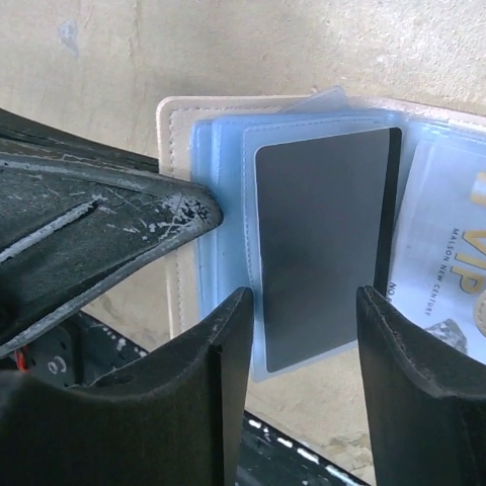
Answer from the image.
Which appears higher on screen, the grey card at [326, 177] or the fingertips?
the grey card at [326, 177]
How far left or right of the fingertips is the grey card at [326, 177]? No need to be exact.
7 mm right
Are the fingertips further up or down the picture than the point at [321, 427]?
up
